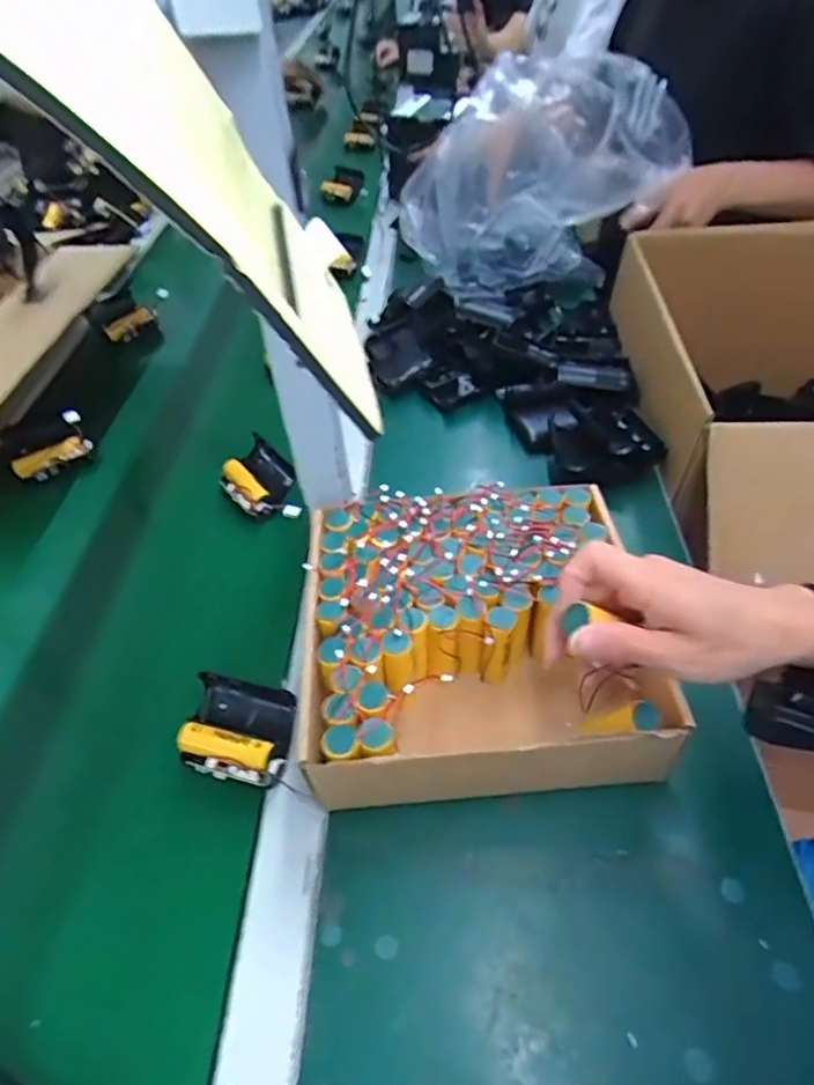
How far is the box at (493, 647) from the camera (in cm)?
48.8
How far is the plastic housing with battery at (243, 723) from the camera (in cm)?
46.0
